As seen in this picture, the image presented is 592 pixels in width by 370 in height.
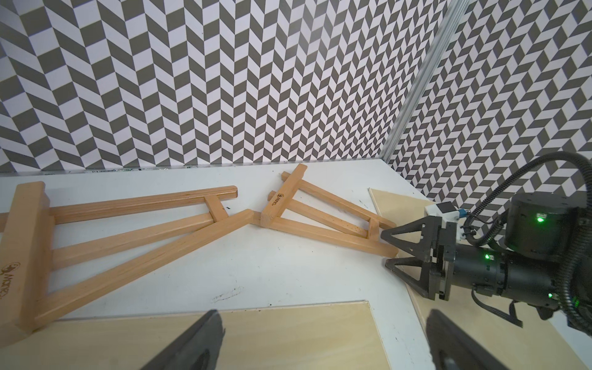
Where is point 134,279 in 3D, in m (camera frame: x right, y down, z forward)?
(-0.212, 0.101, 0.255)

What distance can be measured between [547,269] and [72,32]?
67.7cm

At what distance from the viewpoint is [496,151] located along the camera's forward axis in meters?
0.551

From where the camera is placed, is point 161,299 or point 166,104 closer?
point 161,299

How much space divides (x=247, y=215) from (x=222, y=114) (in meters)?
0.231

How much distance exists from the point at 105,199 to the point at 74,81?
0.171 metres

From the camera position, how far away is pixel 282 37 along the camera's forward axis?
0.424 metres

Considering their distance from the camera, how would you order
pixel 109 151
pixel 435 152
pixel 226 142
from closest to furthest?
1. pixel 109 151
2. pixel 226 142
3. pixel 435 152

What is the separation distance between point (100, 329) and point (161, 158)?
312 mm

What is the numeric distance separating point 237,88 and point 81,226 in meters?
0.335

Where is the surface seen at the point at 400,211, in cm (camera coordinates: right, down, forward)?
(24.6, 4.7, 54.0)

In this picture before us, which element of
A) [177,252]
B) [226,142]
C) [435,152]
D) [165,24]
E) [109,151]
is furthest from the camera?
[435,152]

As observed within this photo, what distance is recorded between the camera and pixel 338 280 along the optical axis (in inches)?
13.26

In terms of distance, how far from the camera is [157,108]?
1.262 feet

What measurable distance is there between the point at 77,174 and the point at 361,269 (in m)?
0.507

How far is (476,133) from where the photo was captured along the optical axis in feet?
1.925

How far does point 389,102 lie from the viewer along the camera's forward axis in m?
0.697

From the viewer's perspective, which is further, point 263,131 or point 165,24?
point 263,131

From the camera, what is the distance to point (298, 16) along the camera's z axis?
41.6cm

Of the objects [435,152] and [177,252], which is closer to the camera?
[177,252]

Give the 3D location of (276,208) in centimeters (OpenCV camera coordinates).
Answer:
(-5.3, 2.9, 37.6)

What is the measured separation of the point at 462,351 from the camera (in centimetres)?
6.7

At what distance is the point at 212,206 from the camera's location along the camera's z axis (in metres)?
0.356
